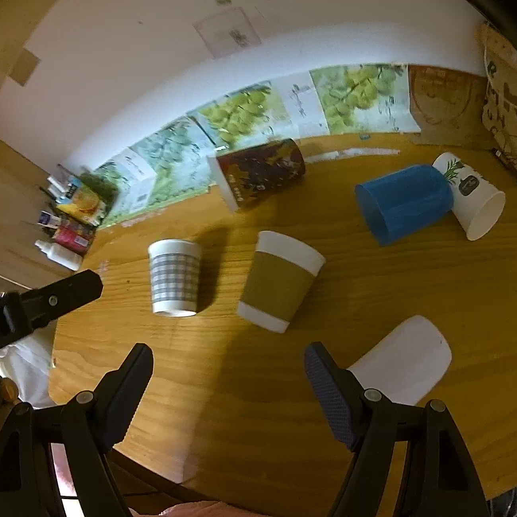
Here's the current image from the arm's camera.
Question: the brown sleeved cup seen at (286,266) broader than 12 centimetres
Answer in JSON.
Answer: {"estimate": false}

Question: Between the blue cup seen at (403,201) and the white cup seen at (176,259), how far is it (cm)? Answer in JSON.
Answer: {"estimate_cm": 25.2}

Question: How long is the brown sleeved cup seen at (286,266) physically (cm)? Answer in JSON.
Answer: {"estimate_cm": 8.3}

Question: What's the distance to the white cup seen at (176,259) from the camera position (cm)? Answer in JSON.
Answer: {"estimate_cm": 28.0}

